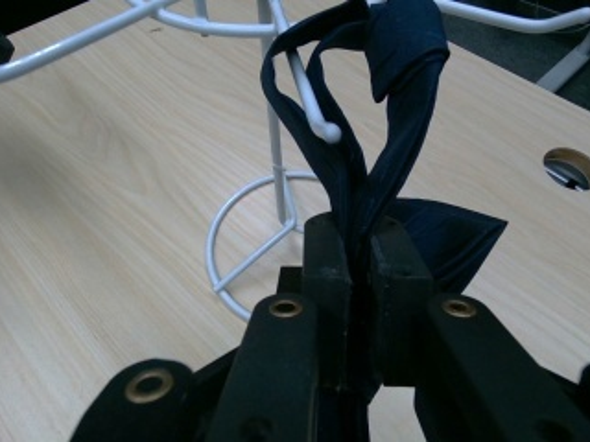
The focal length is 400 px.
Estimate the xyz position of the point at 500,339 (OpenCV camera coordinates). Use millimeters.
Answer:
(33, 19, 62)

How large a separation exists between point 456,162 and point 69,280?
0.327 m

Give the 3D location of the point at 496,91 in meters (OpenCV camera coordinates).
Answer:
(0.206, -0.132, 0.396)

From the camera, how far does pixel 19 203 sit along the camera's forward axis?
339 mm

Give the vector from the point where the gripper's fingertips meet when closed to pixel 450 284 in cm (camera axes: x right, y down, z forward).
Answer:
(3.3, 1.3, 0.7)

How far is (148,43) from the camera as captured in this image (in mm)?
451

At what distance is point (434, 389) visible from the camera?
0.069m

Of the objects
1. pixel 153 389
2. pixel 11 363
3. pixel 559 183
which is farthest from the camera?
pixel 559 183

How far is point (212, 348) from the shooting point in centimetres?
27.0

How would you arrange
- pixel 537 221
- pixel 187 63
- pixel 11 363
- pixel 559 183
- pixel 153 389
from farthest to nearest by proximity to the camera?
pixel 187 63 > pixel 559 183 > pixel 537 221 > pixel 11 363 > pixel 153 389

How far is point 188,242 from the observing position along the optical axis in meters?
0.314

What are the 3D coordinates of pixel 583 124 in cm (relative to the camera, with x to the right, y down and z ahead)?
(27.8, -9.3, 37.0)

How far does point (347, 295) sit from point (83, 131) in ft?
1.243

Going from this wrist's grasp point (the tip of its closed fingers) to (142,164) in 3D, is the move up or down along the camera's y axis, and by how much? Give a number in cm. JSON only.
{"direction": "up", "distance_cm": 5.6}

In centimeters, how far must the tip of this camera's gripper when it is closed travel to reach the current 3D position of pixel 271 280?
18.9

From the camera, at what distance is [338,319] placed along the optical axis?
7.9cm

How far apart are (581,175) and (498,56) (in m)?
1.268

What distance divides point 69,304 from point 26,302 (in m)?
0.031

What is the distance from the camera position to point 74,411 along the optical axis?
25.2 centimetres

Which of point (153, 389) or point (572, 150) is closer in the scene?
point (153, 389)

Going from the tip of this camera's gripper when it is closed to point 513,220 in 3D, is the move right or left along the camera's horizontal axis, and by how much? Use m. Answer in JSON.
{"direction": "right", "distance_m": 0.164}

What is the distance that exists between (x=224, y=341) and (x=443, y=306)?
0.224 metres

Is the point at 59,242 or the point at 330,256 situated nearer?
the point at 330,256

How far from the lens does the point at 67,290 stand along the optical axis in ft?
0.974

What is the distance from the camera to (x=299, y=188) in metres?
0.338

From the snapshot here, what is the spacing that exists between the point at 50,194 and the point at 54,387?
0.161 metres

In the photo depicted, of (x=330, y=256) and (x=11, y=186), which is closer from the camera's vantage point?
(x=330, y=256)
